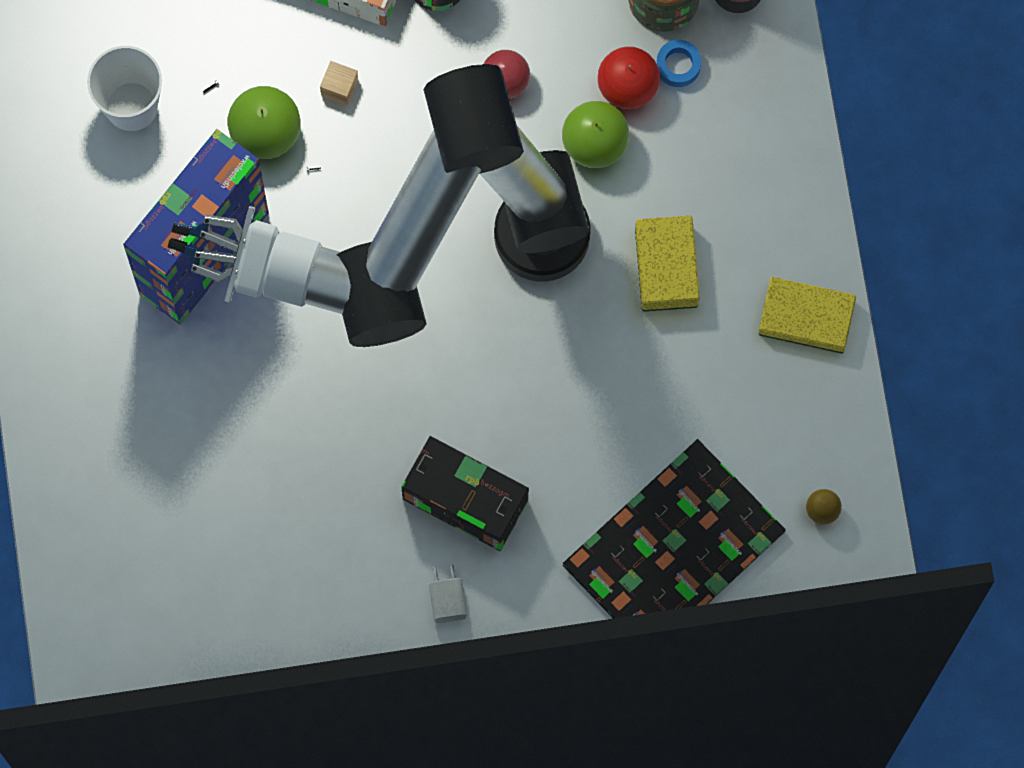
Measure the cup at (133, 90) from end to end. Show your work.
Physical size ≈ 9.4 cm
Endpoints: (98, 56), (155, 112)
Size in the image = √((155 - 98)² + (112 - 56)²) = 80 px
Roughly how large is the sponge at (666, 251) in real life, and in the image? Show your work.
Physical size ≈ 10.6 cm
Endpoints: (663, 217), (671, 309)
Size in the image = √((671 - 663)² + (309 - 217)²) = 92 px
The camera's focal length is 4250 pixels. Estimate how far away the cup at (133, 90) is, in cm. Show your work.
Distance from the camera = focal length × physical size / size in the image = 4250 × 9.4 / 80 = 499.4 cm
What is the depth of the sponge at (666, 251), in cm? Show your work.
Distance from the camera = focal length × physical size / size in the image = 4250 × 10.6 / 92 = 489.7 cm
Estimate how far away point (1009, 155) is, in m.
5.849
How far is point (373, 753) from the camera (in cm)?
469.6
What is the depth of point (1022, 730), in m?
5.660
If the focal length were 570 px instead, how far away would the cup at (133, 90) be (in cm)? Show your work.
Distance from the camera = focal length × physical size / size in the image = 570 × 9.4 / 80 = 67.0 cm
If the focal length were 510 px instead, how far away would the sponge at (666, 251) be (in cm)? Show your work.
Distance from the camera = focal length × physical size / size in the image = 510 × 10.6 / 92 = 58.8 cm
